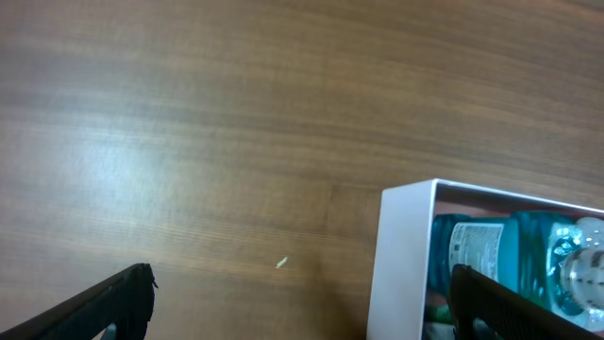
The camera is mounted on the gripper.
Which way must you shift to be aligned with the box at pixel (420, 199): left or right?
It's right for the box at pixel (420, 199).
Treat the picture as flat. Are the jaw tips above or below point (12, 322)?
The jaw tips appear above point (12, 322) in the picture.
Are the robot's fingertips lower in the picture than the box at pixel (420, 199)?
Yes.
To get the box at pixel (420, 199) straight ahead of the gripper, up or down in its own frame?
Shift down.
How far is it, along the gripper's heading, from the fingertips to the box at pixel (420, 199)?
12.9 cm forward.
